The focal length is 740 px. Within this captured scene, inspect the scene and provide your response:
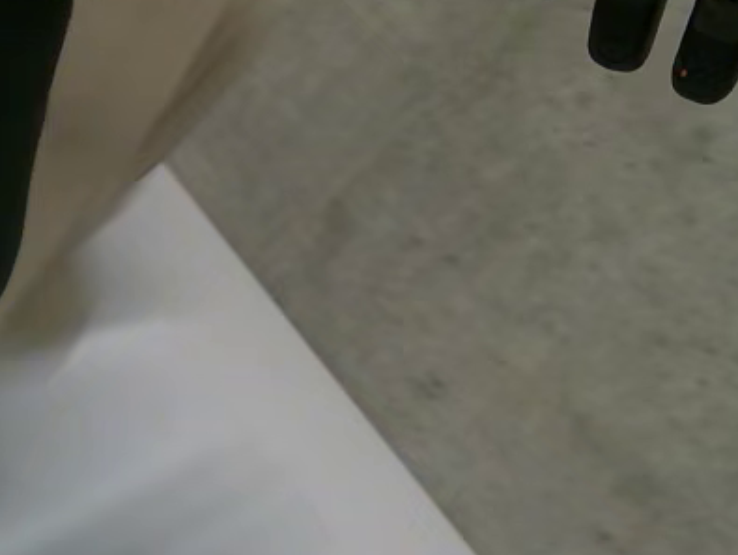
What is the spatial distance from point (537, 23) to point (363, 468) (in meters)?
0.427

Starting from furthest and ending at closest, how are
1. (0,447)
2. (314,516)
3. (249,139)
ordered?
(249,139) > (314,516) > (0,447)

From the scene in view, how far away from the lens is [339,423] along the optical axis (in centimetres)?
68.2

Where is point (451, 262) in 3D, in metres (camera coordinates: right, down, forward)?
(0.078, -0.014, 0.693)

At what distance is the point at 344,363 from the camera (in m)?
0.738

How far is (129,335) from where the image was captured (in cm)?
54.0

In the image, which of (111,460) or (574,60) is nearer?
(111,460)

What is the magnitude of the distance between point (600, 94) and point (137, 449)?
0.470 metres

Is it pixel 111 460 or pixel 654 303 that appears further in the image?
pixel 654 303

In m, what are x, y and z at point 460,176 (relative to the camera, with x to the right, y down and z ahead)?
(0.086, -0.094, 0.685)

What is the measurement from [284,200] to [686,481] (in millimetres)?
458

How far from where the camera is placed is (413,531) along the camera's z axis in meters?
0.642

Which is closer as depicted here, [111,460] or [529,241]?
[111,460]

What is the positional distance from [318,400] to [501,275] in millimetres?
204

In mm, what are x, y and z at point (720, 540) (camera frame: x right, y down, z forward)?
(300, 225, 617)

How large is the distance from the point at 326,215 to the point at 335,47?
16.6 cm

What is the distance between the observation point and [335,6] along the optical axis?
72.4 cm

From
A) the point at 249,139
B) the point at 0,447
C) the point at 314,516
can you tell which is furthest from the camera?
the point at 249,139

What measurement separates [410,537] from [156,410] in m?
0.257

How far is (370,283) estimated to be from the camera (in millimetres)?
724

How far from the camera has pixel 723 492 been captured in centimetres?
61.4

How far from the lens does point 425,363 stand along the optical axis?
708 mm

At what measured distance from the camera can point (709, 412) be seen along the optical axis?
2.018ft
